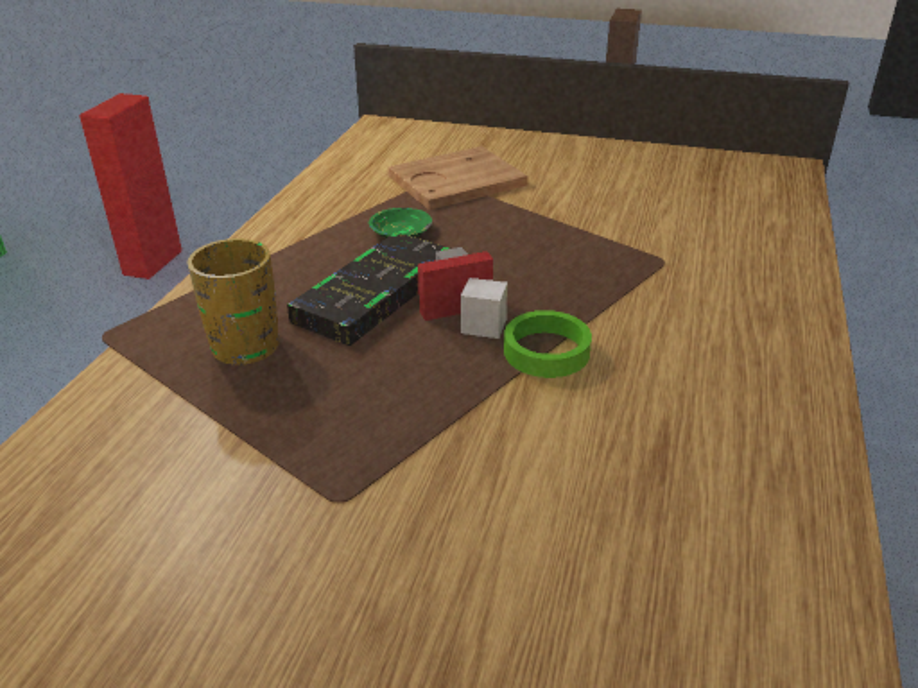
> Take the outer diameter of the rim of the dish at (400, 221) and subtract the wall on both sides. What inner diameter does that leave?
7.7 centimetres
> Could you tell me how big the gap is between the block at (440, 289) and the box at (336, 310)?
2.5 centimetres
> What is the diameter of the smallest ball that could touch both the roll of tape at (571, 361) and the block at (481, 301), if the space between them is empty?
1.1 centimetres
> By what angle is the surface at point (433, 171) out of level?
4°
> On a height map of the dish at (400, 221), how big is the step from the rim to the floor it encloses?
1.3 centimetres
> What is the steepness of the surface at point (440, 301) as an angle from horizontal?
90°
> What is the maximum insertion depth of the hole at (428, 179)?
0.4 centimetres
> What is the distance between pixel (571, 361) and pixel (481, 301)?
12.2 centimetres
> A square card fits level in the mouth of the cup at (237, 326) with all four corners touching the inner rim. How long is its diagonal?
7.6 centimetres
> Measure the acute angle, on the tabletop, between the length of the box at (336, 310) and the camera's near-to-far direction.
33°
